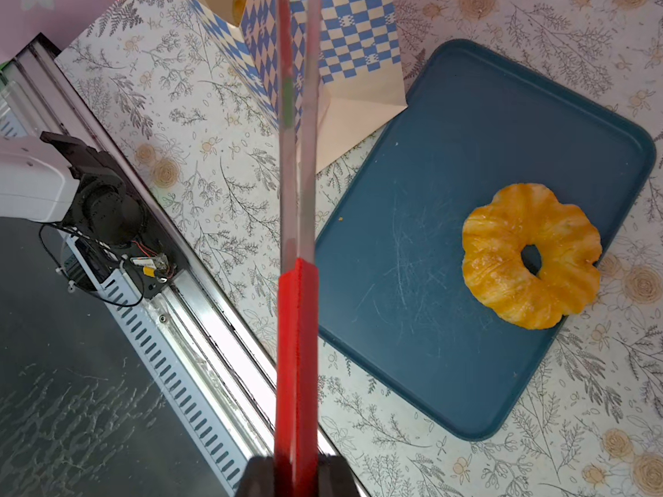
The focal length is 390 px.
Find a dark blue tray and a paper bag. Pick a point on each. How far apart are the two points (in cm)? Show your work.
Dark blue tray: pixel (493, 127), depth ≈ 47.1 cm
Paper bag: pixel (366, 98), depth ≈ 44.9 cm
Offset across the image ≈ 16.1 cm
Depth offset = 47.1 − 44.9 = 2.2 cm
Straight-line distance = √(offset across the image² + depth offset²) = √(16.1² + 2.2²) = 16.2 cm
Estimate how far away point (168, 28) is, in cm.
56.9
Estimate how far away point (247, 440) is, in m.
0.47
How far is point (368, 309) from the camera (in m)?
0.47
